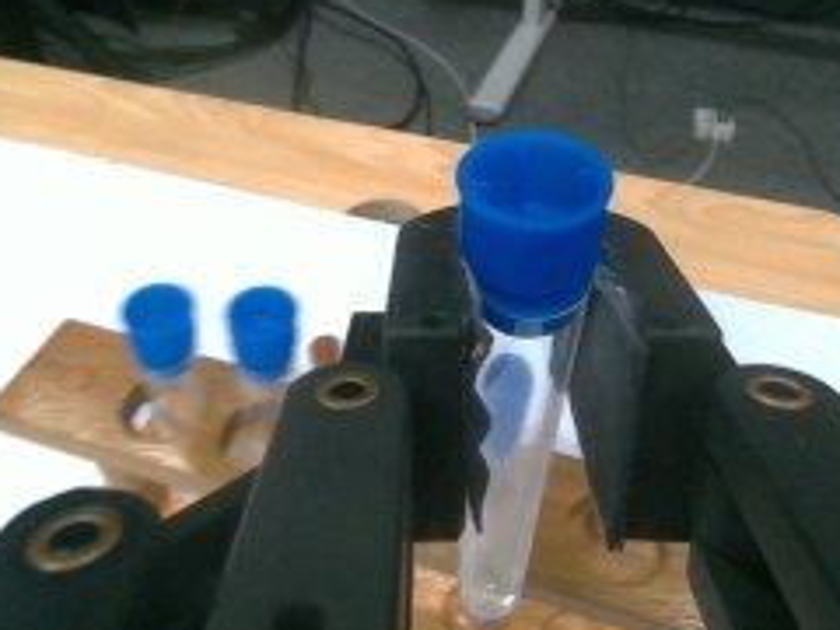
In image terms, which way, right or left, should the gripper shift to go from the blue screw cap at pixel (x=260, y=309) over to the test tube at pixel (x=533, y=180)? right
Which half of the photo could be discarded by mistake without losing the blue screw cap at pixel (x=260, y=309), left or right? right
First claim: the test tube is not nearer the camera than the blue screw cap at pixel (x=260, y=309). Second claim: the blue screw cap at pixel (x=260, y=309) is not nearer the camera than the test tube. Which is accurate, the second claim or the first claim? the second claim
Is the sign of range_to(the blue screw cap at pixel (x=260, y=309)) minus range_to(the test tube) negative or positive? positive
